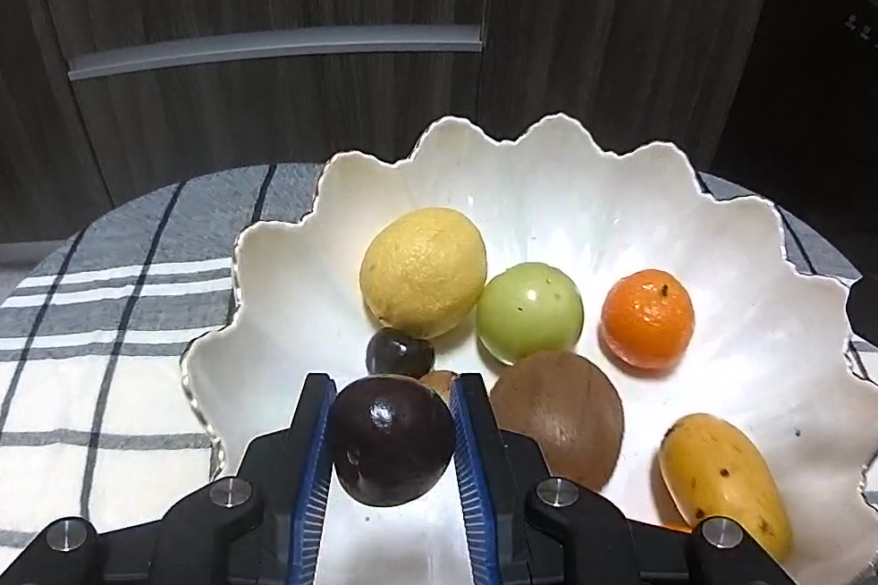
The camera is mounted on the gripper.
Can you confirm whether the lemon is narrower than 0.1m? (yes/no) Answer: yes
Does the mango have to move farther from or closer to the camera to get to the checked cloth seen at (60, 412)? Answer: farther
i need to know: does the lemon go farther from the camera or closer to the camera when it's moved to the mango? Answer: closer
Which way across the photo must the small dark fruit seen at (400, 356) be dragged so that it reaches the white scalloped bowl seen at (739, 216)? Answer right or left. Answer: right
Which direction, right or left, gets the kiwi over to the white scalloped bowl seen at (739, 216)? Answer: right
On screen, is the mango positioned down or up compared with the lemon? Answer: down
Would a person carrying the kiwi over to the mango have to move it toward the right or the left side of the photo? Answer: right
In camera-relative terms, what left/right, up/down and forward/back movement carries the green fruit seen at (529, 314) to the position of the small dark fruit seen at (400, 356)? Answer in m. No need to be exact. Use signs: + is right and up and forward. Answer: [-0.05, -0.02, 0.00]
